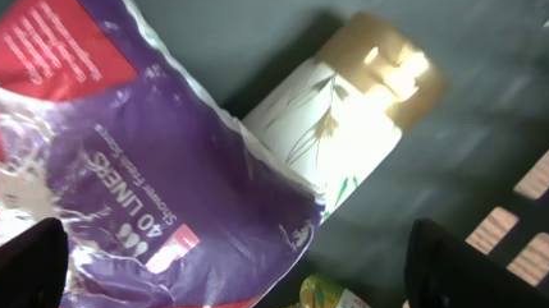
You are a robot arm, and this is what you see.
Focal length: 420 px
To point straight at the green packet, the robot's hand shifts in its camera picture down.
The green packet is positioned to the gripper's right.
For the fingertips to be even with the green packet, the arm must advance 5 centimeters.
